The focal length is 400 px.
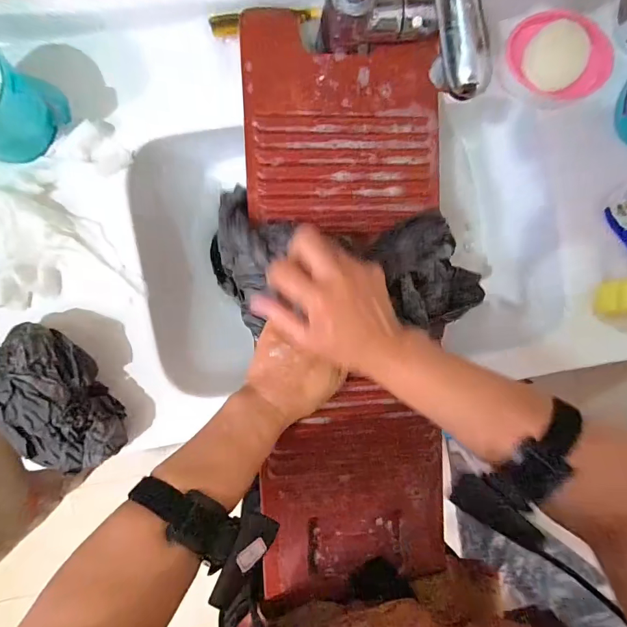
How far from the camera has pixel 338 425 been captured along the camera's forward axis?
0.42m

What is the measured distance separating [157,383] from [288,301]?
0.20 metres

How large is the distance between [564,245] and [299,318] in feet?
1.19

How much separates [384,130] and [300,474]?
0.37 metres

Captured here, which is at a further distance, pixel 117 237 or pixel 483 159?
pixel 483 159

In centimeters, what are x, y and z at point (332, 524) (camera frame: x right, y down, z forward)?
(2.1, 23.5, 43.3)

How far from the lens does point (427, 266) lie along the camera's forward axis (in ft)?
1.35

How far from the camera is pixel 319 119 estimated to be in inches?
16.29

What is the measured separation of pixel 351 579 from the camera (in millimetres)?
432

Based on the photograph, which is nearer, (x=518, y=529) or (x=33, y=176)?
(x=518, y=529)

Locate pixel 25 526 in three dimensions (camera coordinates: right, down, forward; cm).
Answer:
(-40.0, 29.6, 54.0)

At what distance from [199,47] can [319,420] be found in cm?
41.1

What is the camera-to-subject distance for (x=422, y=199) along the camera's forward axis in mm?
424

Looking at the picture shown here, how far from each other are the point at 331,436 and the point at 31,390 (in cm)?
28.5

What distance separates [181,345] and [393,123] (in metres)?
0.34

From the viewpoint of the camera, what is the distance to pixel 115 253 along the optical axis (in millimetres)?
426

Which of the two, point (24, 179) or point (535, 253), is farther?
point (535, 253)

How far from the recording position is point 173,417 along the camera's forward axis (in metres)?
0.43

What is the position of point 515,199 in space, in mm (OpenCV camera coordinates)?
(263, -147, 526)

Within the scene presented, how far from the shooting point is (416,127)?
1.386ft

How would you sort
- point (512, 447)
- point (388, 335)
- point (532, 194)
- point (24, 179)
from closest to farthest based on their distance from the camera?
point (512, 447)
point (388, 335)
point (24, 179)
point (532, 194)

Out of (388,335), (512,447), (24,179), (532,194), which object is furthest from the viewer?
(532,194)

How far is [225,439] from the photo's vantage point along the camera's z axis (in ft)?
1.06
